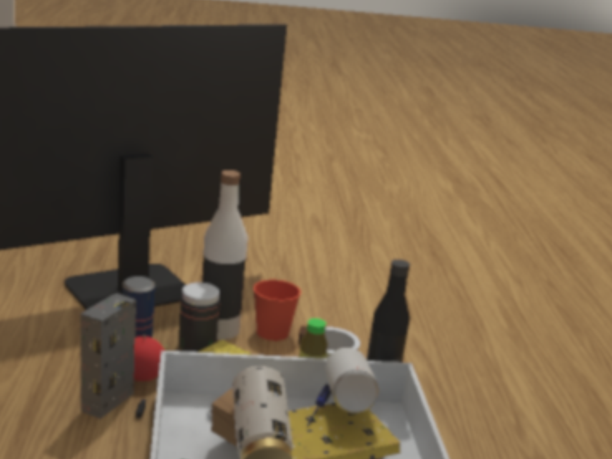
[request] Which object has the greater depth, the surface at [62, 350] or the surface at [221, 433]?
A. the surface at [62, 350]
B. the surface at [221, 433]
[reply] A
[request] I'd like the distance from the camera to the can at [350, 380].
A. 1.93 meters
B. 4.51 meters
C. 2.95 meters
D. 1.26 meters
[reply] D
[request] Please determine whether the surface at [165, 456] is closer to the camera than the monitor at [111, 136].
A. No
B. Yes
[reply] B
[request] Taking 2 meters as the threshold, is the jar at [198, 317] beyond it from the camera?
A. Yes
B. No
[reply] B
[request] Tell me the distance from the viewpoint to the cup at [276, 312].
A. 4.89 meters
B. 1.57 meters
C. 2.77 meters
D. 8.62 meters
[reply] B
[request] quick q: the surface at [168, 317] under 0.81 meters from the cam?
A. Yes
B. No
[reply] B
